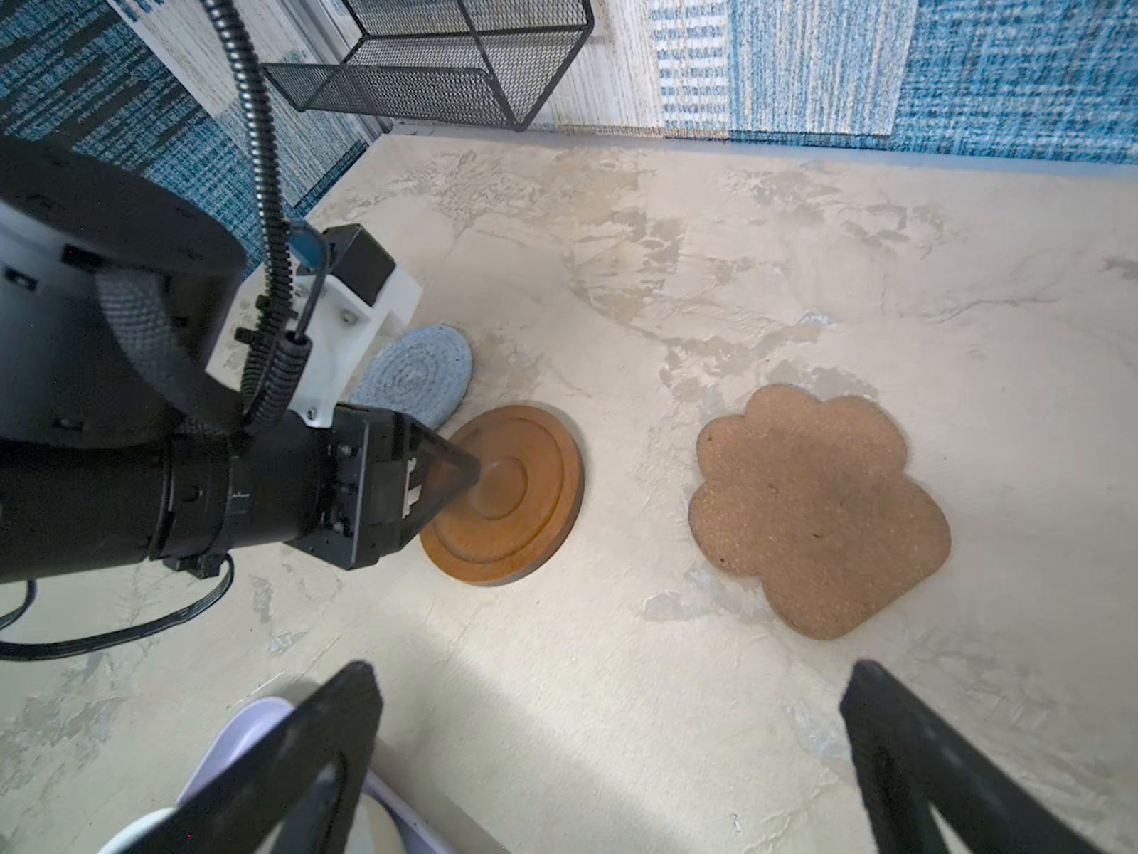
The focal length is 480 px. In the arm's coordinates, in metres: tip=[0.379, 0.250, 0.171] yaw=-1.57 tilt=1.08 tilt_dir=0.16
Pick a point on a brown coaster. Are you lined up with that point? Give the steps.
Brown coaster: pixel (811, 514)
Spot straight below the gripper: (701, 733)
Error right in the image: about 0.067 m
Error up in the image: about 0.087 m
Image right, in the arm's axes = (cos(yaw), sin(yaw)) = (cos(-1.57), sin(-1.57)) = (0.001, -1.000)
Image up, in the arm's axes = (-sin(yaw), cos(yaw)) = (1.000, 0.001)
Move = error right * image right + error up * image up = 0.067 * (0.001, -1.000) + 0.087 * (1.000, 0.001) = (0.087, -0.067) m
New position = tip + move = (0.379, 0.250) + (0.087, -0.067) = (0.466, 0.183) m
Length of the move = sqrt(0.087^2 + (-0.067)^2) = 0.110 m
Lined up (within 0.02 m)? 0.110 >= 0.02, so no
